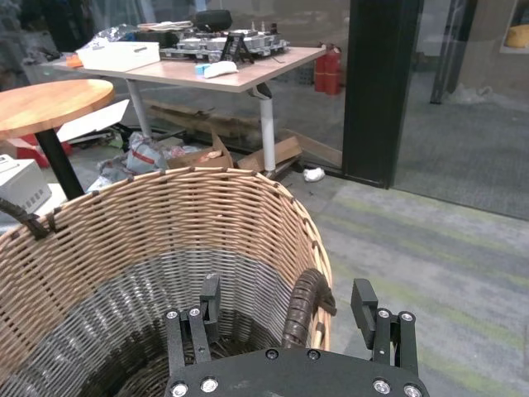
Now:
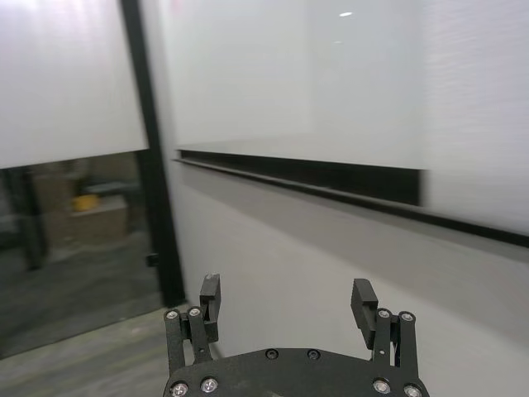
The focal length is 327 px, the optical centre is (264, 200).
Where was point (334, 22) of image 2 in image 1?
out of view
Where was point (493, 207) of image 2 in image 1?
out of view
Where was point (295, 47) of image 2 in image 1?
out of view
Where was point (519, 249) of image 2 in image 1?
out of view
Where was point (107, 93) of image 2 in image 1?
out of view
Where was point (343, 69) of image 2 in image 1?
out of view
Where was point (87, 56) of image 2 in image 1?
out of view
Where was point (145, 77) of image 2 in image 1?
out of view
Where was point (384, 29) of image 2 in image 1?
out of view
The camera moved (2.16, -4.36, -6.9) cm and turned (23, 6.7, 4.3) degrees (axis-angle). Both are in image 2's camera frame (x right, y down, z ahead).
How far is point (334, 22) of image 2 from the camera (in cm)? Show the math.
Same point in image 1: out of view, so can't triangulate
Depth ~ 45.4 cm
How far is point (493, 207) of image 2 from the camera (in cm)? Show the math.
Same point in image 1: out of view, so can't triangulate
Depth ~ 30.7 cm
